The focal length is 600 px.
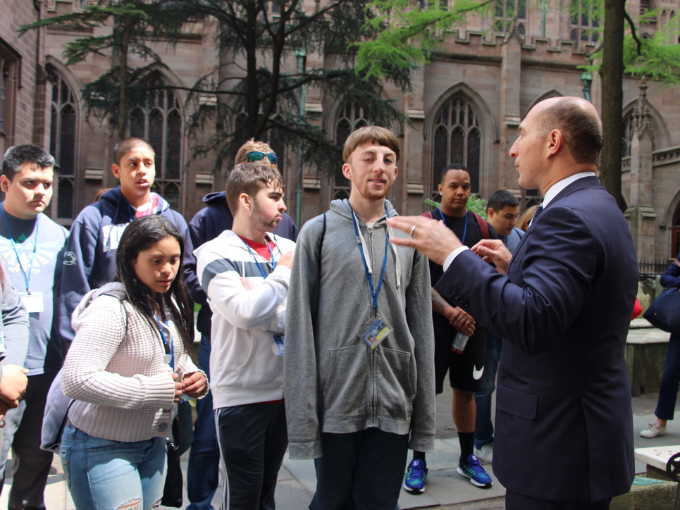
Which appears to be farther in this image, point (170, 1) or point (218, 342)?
point (170, 1)

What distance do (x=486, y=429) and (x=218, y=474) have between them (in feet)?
7.42

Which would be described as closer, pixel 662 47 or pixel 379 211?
pixel 379 211

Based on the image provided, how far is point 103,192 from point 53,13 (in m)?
22.5

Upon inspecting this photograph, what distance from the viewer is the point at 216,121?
885 inches

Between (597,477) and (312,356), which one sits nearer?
(597,477)

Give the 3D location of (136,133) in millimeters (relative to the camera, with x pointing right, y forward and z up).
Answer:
(-8239, 24478, 4922)

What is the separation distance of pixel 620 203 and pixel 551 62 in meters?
22.0

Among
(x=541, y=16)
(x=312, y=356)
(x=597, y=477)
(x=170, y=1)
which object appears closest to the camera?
(x=597, y=477)

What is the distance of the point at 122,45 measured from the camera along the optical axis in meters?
13.3

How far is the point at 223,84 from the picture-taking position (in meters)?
24.3

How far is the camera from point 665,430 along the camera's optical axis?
5441mm

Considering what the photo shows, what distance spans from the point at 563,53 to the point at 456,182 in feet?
87.3

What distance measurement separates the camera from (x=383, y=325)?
2.60 metres

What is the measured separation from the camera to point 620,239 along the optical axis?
191 cm

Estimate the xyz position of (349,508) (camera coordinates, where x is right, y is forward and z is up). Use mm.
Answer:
(44, 2672, -1130)

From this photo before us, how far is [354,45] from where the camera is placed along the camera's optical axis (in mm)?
15605

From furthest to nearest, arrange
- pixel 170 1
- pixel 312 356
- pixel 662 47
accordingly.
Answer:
pixel 170 1, pixel 662 47, pixel 312 356

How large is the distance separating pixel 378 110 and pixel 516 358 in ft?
51.3

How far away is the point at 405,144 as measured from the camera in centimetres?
2607

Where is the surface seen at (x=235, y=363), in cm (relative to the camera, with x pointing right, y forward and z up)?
(-47, 274, -50)

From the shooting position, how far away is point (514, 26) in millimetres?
26055

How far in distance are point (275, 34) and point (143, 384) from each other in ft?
52.1
